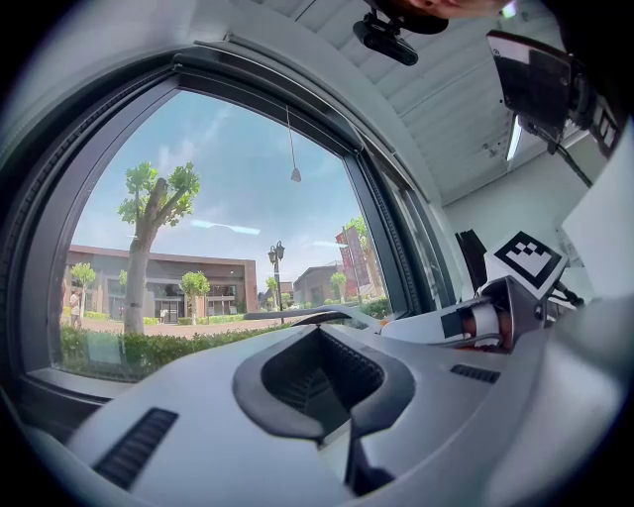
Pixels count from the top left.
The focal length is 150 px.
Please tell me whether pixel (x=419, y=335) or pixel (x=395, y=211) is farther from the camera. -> pixel (x=395, y=211)
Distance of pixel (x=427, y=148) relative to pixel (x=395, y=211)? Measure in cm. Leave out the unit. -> 202.1
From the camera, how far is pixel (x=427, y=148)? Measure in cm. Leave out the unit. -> 151.2
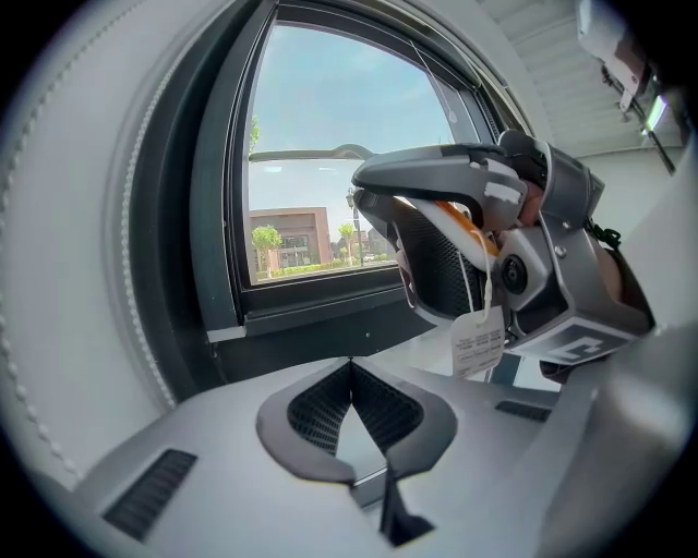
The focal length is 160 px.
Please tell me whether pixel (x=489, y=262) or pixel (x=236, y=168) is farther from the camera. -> pixel (x=236, y=168)
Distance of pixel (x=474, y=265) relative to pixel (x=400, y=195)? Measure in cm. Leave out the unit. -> 7.2
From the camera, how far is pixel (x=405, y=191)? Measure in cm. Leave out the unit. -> 10.6
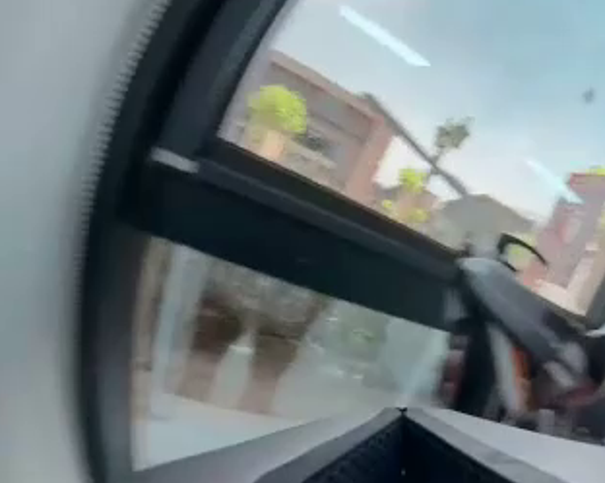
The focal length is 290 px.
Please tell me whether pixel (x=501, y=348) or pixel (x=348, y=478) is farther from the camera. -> pixel (x=501, y=348)
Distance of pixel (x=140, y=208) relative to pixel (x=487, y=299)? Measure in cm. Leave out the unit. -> 31.2
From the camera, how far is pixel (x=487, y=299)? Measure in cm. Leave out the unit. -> 15.8
